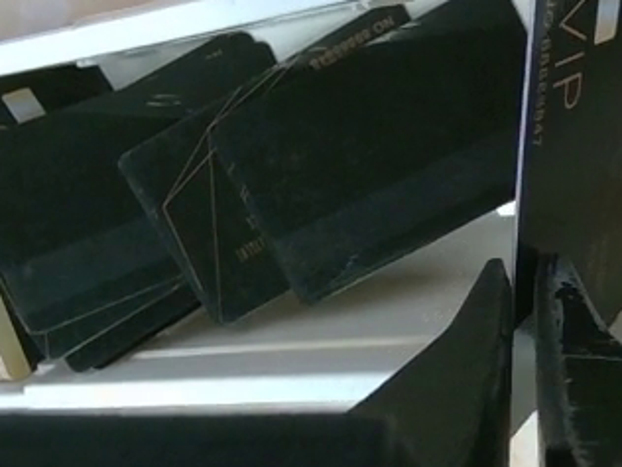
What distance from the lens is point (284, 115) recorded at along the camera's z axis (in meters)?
0.232

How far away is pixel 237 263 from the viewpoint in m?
0.242

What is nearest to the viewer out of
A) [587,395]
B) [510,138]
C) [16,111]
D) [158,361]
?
[587,395]

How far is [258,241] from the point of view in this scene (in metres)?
0.240

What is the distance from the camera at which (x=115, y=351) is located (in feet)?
0.824

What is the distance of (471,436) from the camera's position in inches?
3.09

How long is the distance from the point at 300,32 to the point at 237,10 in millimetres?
60

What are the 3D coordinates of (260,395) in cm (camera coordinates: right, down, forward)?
(-1.1, 3.9, 21.8)

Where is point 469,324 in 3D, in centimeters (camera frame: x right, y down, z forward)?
(2.1, 1.2, 11.1)

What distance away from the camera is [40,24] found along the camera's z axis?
0.985ft

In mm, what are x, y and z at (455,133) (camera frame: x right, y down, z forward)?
(38, -26, 220)

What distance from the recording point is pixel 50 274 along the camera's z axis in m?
0.246

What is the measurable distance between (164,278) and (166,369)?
25 mm

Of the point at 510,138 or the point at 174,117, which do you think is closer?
the point at 510,138

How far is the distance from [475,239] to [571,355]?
0.472ft

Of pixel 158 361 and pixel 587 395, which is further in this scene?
pixel 158 361

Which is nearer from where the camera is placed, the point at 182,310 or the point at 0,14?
the point at 182,310

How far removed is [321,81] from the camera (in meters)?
0.229

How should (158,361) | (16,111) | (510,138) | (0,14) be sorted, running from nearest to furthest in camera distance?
(510,138), (158,361), (16,111), (0,14)

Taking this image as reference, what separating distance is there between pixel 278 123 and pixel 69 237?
63mm

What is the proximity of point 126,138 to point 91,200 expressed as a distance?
1.9 centimetres

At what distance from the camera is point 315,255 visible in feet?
0.769
